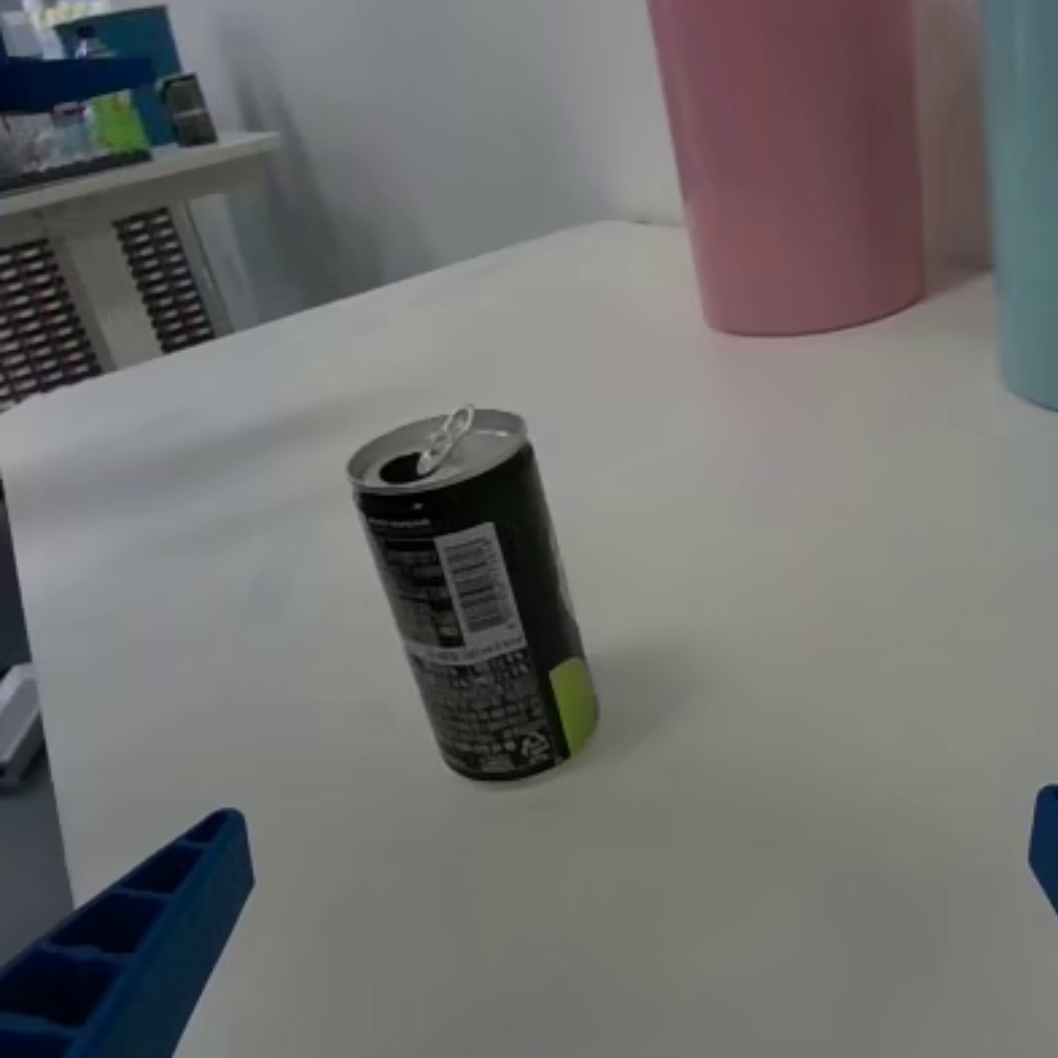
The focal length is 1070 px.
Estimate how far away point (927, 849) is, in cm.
26.9
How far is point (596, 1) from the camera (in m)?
0.965
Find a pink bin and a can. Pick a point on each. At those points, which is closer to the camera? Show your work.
Pink bin: pixel (792, 95), depth ~ 59.1 cm
Can: pixel (459, 531), depth ~ 28.3 cm
Compare the depths: 28.3 < 59.1
Closer: can
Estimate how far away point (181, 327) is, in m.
3.039
